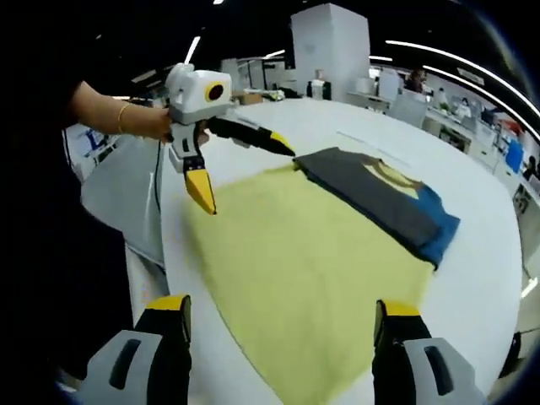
In this picture, how far from the camera is the garment at (380, 199)?

roughly 28cm

I want the depth gap: how far behind the template at (304, 270) is the surface at (294, 209)?

roughly 8cm

Range to the surface at (358, 239)?

roughly 23cm

What's the range from the camera to the surface at (298, 67)?

roughly 243cm

Tell me how far into the scene the surface at (417, 254) sits, measured from the camera.

roughly 19cm

What is the depth value of the surface at (150, 260)?

roughly 22cm

Given the surface at (229, 239) and the surface at (329, 194), return the one closer to the camera.

the surface at (229, 239)

Quick check: how far is the garment at (380, 199) from the template at (304, 270)?

roughly 19cm

